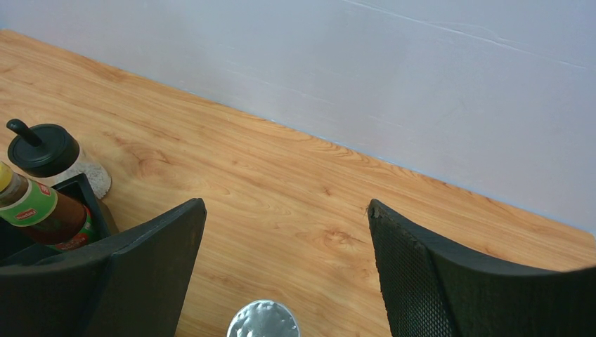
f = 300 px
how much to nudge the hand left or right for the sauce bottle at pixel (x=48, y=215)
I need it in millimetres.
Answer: Left by 227 mm.
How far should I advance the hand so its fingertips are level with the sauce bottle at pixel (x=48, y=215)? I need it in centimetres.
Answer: 6.5 cm.
